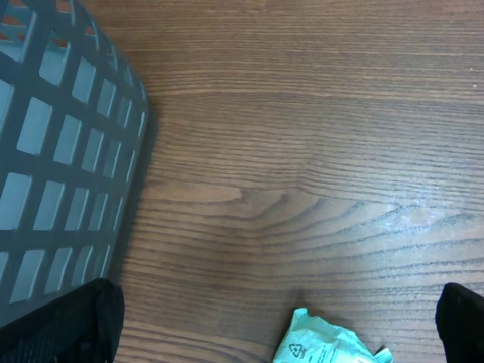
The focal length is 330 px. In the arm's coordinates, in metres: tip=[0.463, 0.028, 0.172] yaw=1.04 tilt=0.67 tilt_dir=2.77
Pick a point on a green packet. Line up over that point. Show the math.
Green packet: pixel (318, 342)
Going straight down, the gripper lands at: (301, 266)
Offset right in the image ≈ 0.013 m
Offset up in the image ≈ -0.052 m
Image right, in the arm's axes = (cos(yaw), sin(yaw)) = (cos(1.04), sin(1.04)) = (0.506, 0.862)
Image up, in the arm's axes = (-sin(yaw), cos(yaw)) = (-0.862, 0.506)
Move = offset right × image right + offset up × image up = 0.013 × (0.506, 0.862) + (-0.052) × (-0.862, 0.506) = (0.051, -0.015) m
Target = tip + move = (0.463, 0.028) + (0.051, -0.015) = (0.514, 0.013) m
Length of the move = √(0.051² + (-0.015)²) = 0.053 m
Lined up to begin with (within 0.02 m)? 0.053 ≥ 0.02, so no
